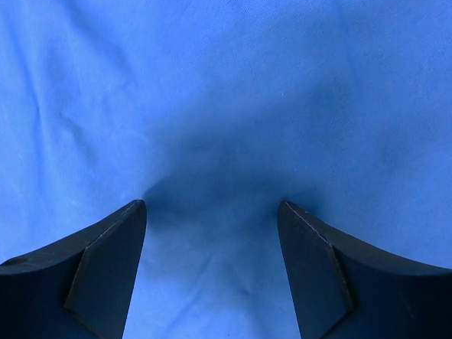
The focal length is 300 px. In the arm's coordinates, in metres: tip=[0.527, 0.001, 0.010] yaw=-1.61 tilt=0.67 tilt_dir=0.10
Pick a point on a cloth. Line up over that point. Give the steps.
Cloth: pixel (210, 101)
Spot straight below the gripper: (206, 202)
Error right in the picture ≈ 0.002 m
Error up in the picture ≈ 0.049 m
Picture right, in the arm's axes = (cos(yaw), sin(yaw)) = (cos(-1.61), sin(-1.61)) = (-0.039, -0.999)
Picture up, in the arm's axes = (-sin(yaw), cos(yaw)) = (0.999, -0.039)
Move = error right × picture right + error up × picture up = 0.002 × (-0.039, -0.999) + 0.049 × (0.999, -0.039) = (0.049, -0.004) m
New position = tip + move = (0.527, 0.001) + (0.049, -0.004) = (0.576, -0.003) m
Distance to move = √(0.049² + (-0.004)²) = 0.049 m
Lined up already (within 0.02 m)? 0.049 ≥ 0.02, so no
